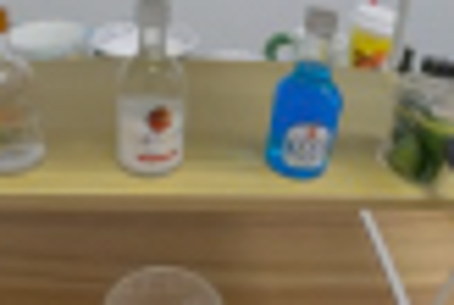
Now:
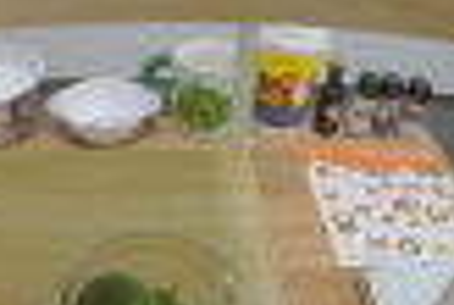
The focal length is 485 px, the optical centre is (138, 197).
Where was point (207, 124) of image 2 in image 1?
hidden
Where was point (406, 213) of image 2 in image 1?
out of view
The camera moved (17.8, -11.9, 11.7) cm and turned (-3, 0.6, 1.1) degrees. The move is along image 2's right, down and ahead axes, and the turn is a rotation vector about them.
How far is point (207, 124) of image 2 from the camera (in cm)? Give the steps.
Match in image 1: hidden, so can't triangulate
Estimated depth ~ 55.8 cm
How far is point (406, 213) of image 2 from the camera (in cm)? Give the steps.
Match in image 1: out of view, so can't triangulate
Estimated depth ~ 47.5 cm
